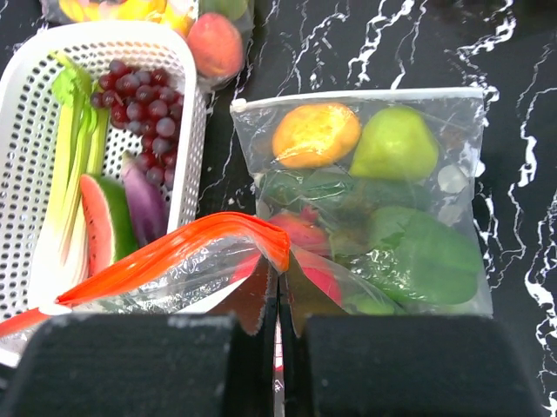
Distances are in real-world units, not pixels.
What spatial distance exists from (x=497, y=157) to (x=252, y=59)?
29.6cm

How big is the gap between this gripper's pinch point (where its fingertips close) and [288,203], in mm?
196

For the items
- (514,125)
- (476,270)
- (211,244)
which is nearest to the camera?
(211,244)

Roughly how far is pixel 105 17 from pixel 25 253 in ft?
0.933

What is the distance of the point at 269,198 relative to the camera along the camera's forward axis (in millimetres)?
361

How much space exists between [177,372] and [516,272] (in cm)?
38.0

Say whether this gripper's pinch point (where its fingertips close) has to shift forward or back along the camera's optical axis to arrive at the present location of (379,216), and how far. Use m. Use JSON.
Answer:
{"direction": "forward", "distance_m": 0.155}

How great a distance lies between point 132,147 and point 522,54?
45.3 centimetres

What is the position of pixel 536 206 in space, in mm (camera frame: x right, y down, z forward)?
(249, -6, 330)

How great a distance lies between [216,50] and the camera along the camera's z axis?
0.369 meters

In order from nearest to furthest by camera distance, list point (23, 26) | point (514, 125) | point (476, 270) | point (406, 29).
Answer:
point (476, 270) → point (514, 125) → point (406, 29) → point (23, 26)

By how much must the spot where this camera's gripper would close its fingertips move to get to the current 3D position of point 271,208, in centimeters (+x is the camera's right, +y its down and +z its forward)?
(-0.9, -2.4, 20.7)

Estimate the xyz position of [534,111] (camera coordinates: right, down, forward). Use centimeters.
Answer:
(25.7, -10.2, 34.2)

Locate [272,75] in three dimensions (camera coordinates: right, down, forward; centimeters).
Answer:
(-1.1, -16.5, 40.7)

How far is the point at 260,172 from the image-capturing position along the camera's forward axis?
0.386 meters

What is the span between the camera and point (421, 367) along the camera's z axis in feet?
0.102

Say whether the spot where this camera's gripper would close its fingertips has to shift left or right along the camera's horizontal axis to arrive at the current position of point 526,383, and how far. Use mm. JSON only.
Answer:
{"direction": "right", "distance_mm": 24}

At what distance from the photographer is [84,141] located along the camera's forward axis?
0.410 metres

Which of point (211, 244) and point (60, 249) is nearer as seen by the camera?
point (211, 244)

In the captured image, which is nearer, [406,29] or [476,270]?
[476,270]

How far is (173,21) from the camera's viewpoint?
350 mm

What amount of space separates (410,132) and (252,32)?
0.783ft

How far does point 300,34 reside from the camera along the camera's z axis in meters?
0.407

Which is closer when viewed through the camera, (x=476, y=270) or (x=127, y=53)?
(x=476, y=270)

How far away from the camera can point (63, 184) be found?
40.2cm

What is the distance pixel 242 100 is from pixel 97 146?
0.621ft

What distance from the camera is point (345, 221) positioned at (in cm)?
32.0
